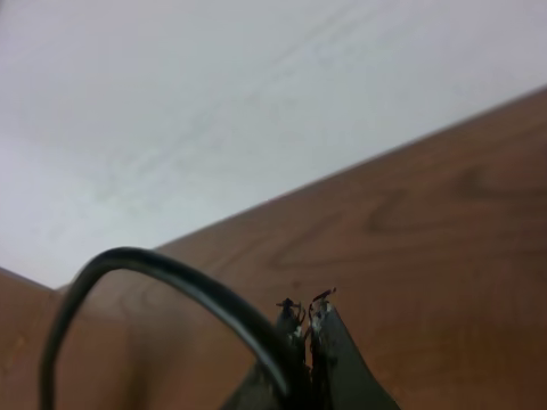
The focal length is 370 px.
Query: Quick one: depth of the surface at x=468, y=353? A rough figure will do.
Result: 9 in
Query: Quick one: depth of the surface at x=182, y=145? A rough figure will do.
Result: 19 in
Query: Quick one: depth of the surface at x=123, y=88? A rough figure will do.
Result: 17 in
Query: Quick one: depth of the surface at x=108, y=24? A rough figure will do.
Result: 14 in
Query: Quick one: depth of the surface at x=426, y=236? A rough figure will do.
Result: 12 in
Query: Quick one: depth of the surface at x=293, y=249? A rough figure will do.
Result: 17 in
